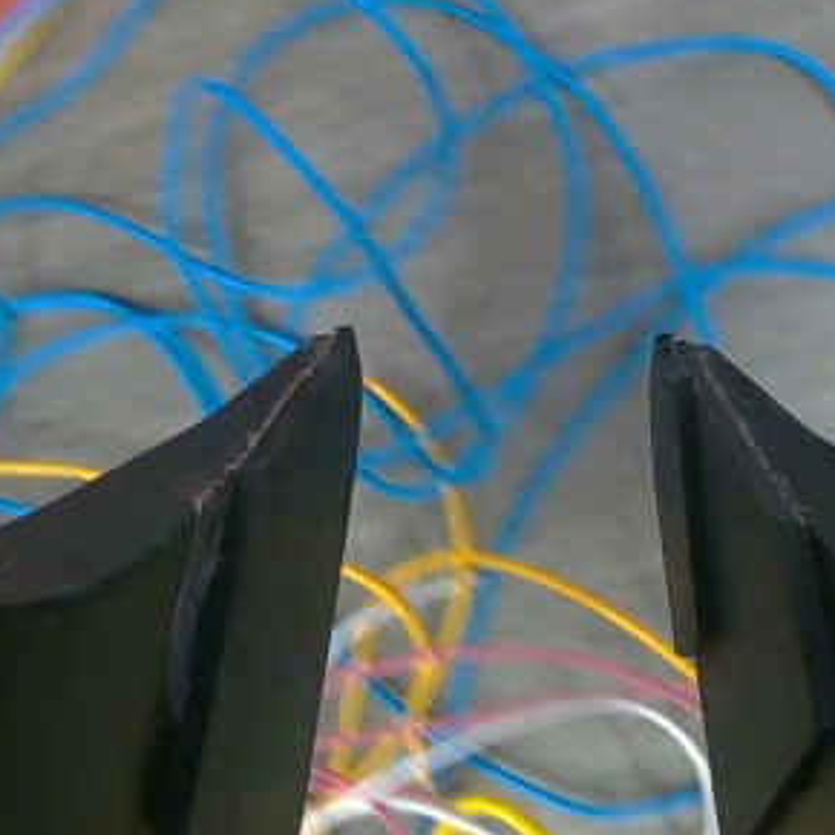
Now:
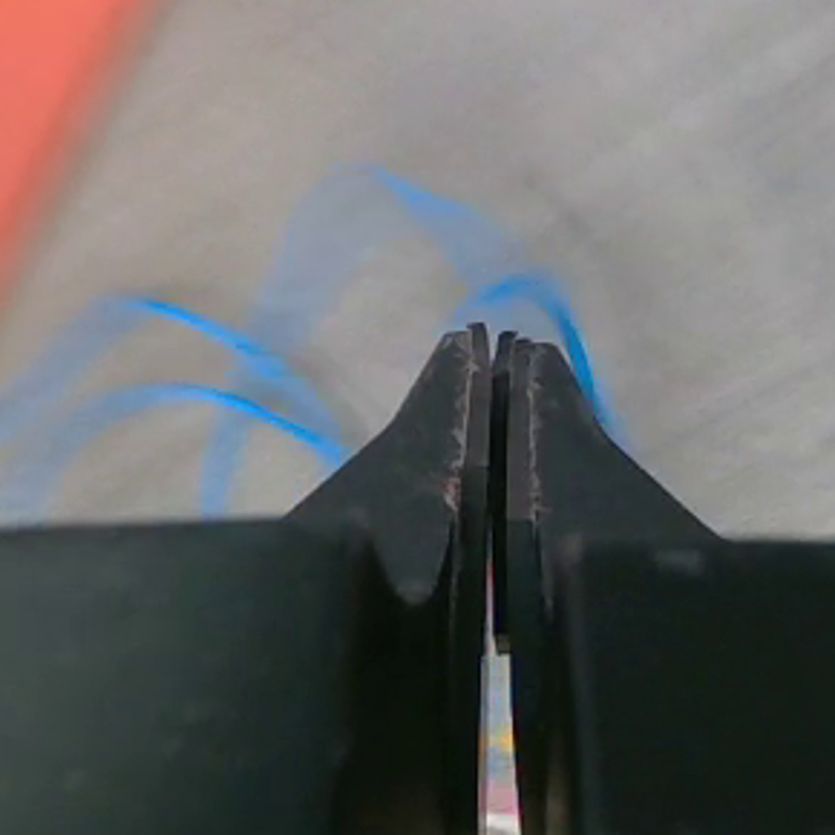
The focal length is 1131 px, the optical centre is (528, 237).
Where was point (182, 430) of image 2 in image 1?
[306, 162]
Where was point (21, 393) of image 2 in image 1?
[94, 67]
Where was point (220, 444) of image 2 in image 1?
[352, 190]
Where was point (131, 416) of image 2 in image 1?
[239, 129]
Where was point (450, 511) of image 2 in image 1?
on the gripper
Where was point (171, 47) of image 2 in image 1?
out of view
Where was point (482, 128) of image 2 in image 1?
out of view
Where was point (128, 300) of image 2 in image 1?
out of view
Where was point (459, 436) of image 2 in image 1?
on the gripper
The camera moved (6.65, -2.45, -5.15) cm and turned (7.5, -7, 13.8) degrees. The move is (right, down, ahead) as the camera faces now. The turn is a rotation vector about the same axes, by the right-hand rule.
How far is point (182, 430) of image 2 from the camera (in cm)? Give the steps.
In image 1: (306, 162)
Lens distortion: small
Corrected for the turn = (306, 162) rotated by (-7.5, 7, -13.8) degrees = (452, 347)
Disparity in x = 452 - 182 = 270 px
Pixels from centre = 452 - 528 = -76 px
Depth = (focal length * move right - pixels from centre * move ahead) / disparity = (1131 * 6.65 - (-76) * (-5.15)) / 270 = (7521.15 - 391.4) / 270 = 7129.75 / 270 = 26.4 cm
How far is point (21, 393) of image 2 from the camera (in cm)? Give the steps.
In image 1: (94, 67)
Lens distortion: small
Corrected for the turn = (94, 67) rotated by (-7.5, 7, -13.8) degrees = (238, 306)
Disparity in x = 238 - 21 = 217 px
Pixels from centre = 238 - 528 = -290 px
Depth = (focal length * move right - pixels from centre * move ahead) / disparity = (1131 * 6.65 - (-290) * (-5.15)) / 217 = (7521.15 - 1493.5) / 217 = 6027.65 / 217 = 27.8 cm
